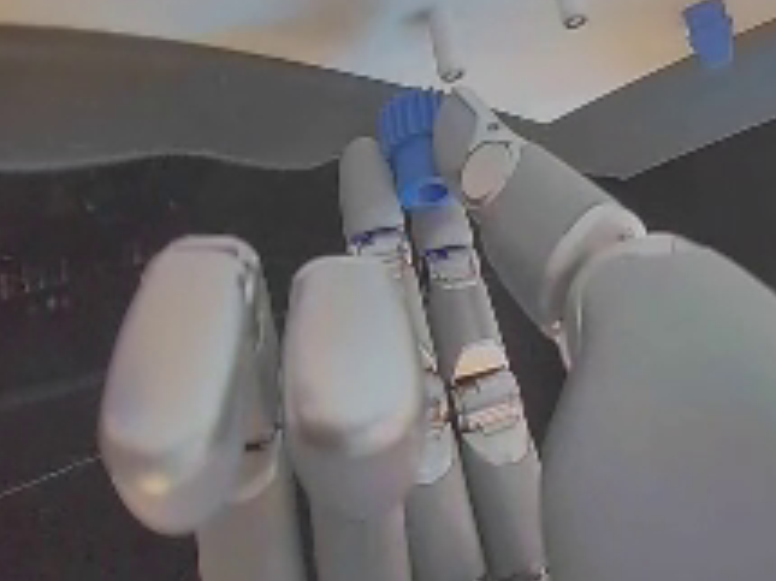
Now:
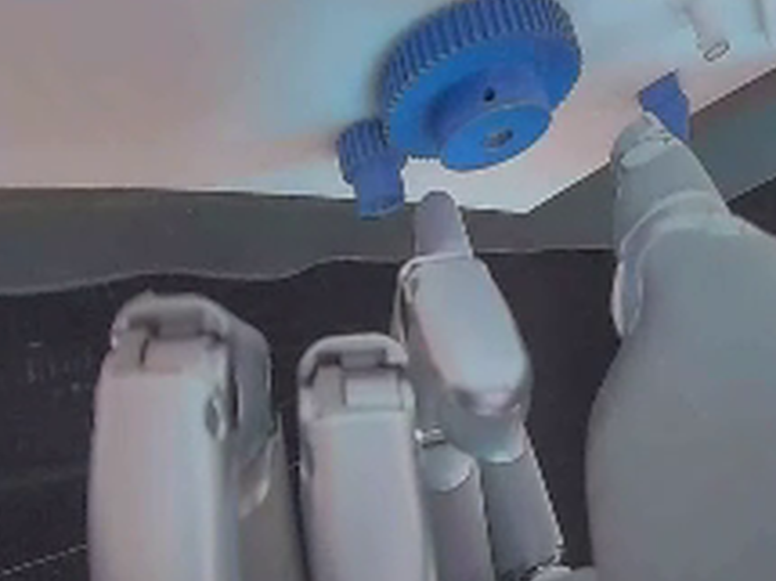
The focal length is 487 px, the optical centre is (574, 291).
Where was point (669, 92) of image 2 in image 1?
[715, 12]
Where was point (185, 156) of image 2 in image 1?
[246, 9]
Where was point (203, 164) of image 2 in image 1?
[262, 21]
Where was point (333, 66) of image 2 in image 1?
out of view
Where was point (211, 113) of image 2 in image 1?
out of view
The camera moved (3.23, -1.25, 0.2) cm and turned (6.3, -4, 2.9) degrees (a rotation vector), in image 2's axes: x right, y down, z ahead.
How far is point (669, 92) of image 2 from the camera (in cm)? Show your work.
In image 1: (715, 12)
Lens distortion: too large to triangulate
Depth by eye ≈ 20.5 cm
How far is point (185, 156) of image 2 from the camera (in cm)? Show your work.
In image 1: (246, 9)
Lens distortion: too large to triangulate
Depth by eye ≈ 11.6 cm
